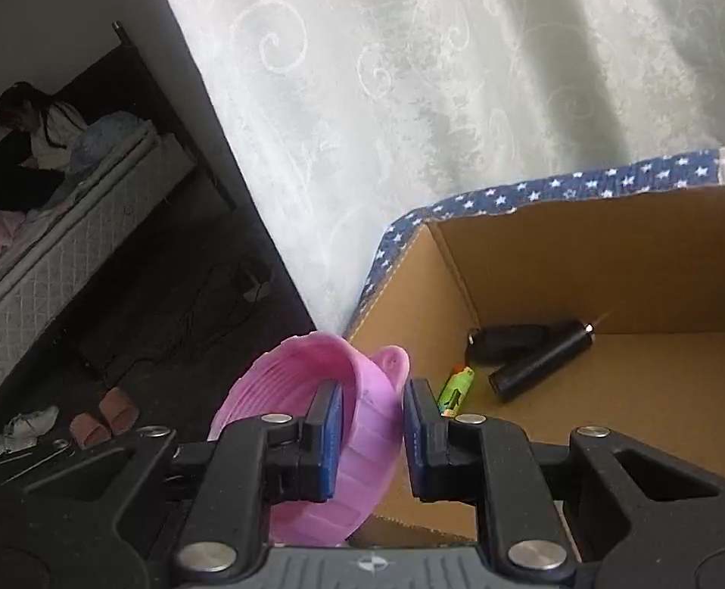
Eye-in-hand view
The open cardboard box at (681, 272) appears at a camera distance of 30 centimetres.
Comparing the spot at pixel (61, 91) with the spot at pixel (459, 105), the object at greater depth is the spot at pixel (61, 91).
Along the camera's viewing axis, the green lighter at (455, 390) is 37 centimetres out.
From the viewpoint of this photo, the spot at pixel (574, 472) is 8 centimetres away.
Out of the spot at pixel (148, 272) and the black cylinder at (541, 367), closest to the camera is the black cylinder at (541, 367).
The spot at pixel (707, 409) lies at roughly 28 centimetres from the camera.
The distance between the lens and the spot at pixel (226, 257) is 192 centimetres.
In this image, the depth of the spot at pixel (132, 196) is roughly 190 centimetres.
